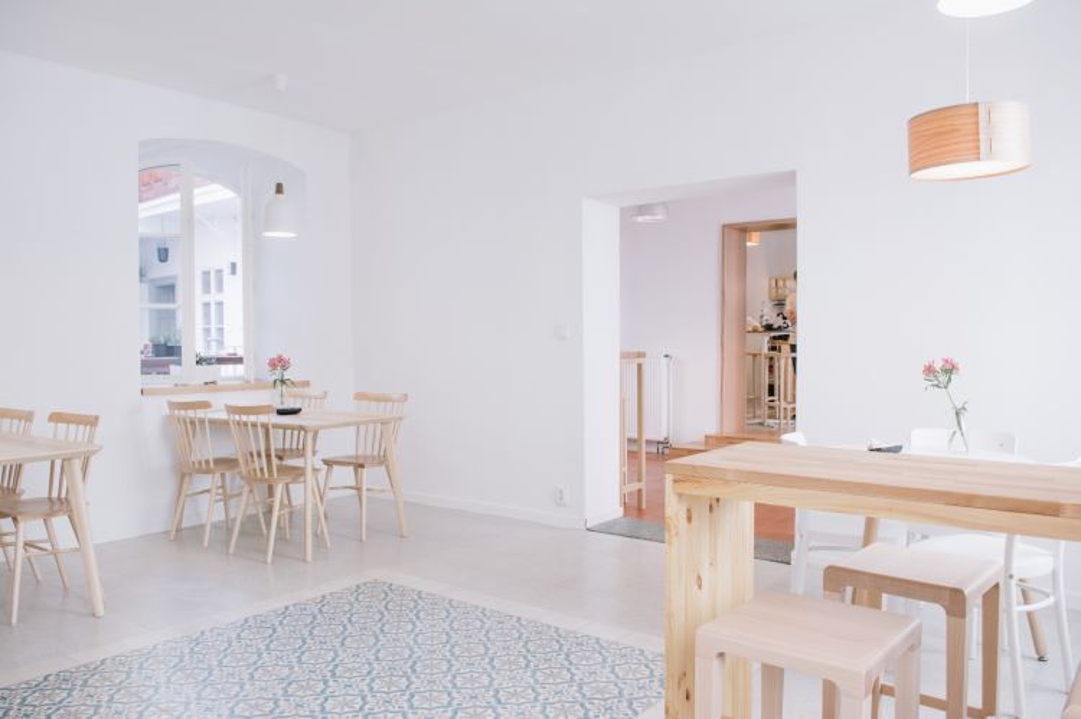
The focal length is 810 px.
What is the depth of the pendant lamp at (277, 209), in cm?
535.9
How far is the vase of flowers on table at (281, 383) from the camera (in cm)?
514.5
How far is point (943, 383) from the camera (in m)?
3.24
